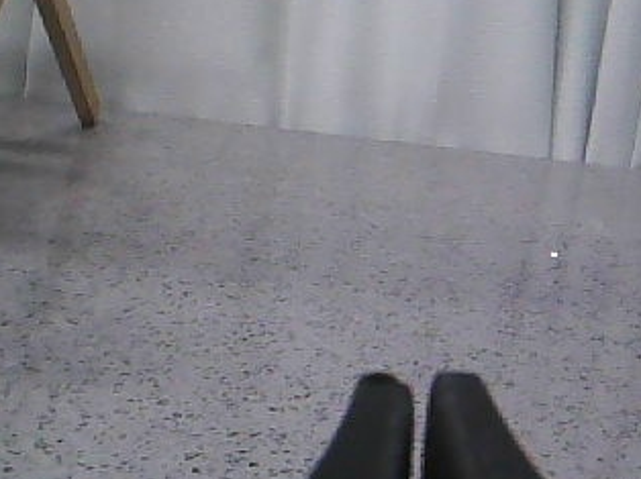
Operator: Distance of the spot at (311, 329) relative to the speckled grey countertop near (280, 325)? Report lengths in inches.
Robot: 0.5 in
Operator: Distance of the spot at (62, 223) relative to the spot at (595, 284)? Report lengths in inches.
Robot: 10.4 in
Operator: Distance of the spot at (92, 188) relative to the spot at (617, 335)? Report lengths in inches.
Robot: 11.6 in
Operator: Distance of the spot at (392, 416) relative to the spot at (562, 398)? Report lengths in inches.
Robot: 11.5 in
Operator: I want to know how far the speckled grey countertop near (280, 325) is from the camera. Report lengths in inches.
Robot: 16.5 in
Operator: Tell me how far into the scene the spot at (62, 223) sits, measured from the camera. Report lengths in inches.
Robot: 20.2 in
